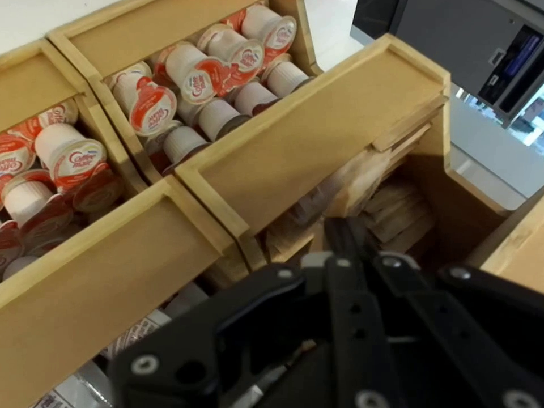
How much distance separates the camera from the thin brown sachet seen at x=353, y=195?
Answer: 9.2 in
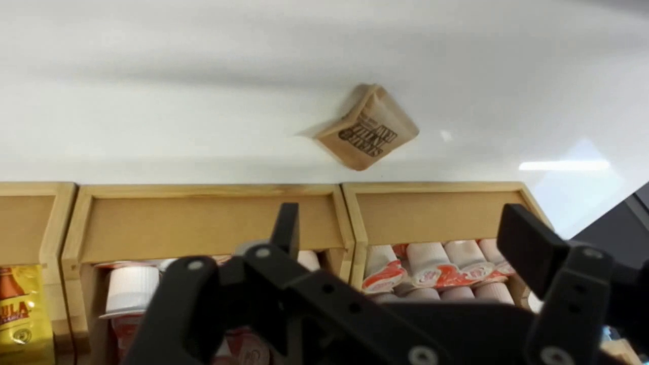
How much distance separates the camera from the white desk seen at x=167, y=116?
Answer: 7.7 in
